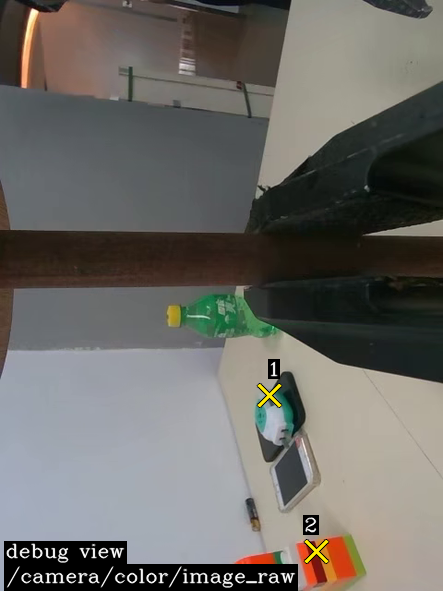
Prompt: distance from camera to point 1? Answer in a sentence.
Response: The depth is 47.0 centimeters.

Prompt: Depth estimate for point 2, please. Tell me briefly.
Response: Roughly 32.6 centimeters.

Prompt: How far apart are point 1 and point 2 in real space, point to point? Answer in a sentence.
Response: The distance is about 17.9 centimeters.

